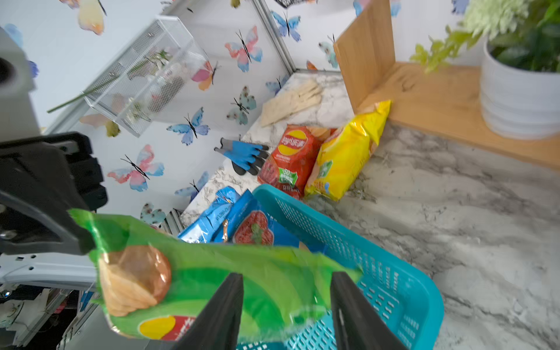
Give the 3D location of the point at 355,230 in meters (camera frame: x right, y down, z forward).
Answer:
(0.147, 0.105, 0.390)

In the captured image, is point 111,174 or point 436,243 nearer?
point 436,243

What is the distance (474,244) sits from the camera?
296mm

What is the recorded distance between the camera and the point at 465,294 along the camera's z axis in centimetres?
27.6

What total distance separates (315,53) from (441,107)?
1.619 ft

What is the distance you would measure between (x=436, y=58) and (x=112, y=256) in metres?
0.420

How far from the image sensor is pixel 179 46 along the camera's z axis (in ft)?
1.748

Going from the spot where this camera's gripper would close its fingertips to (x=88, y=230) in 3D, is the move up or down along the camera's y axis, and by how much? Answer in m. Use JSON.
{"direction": "up", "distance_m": 0.019}

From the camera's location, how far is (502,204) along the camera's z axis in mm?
302

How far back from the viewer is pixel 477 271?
28.1 centimetres

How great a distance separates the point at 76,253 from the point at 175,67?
48.7 centimetres

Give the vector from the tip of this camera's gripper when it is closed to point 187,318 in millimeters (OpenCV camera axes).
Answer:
(-59, 32, 25)

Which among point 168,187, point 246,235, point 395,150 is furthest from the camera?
point 168,187

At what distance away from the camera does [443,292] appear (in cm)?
28.7

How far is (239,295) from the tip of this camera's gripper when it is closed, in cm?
2.1

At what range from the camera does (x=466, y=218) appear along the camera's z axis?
0.315 m

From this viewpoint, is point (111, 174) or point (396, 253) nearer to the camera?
point (396, 253)

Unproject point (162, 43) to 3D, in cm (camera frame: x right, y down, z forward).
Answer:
(-32.2, -32.8, 52.6)

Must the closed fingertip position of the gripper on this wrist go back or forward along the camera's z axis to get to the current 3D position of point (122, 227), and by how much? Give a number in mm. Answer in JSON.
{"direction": "forward", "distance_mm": 17}

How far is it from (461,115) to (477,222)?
0.162m

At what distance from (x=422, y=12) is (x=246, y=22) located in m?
0.546

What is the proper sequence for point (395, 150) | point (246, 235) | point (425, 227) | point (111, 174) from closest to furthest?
point (246, 235) < point (425, 227) < point (395, 150) < point (111, 174)

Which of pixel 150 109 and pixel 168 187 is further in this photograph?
pixel 168 187

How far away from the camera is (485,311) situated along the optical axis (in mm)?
260

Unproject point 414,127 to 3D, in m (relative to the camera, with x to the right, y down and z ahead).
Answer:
(0.244, -0.080, 0.360)

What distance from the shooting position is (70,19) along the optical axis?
0.464 metres

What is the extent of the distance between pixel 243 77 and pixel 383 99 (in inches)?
21.40
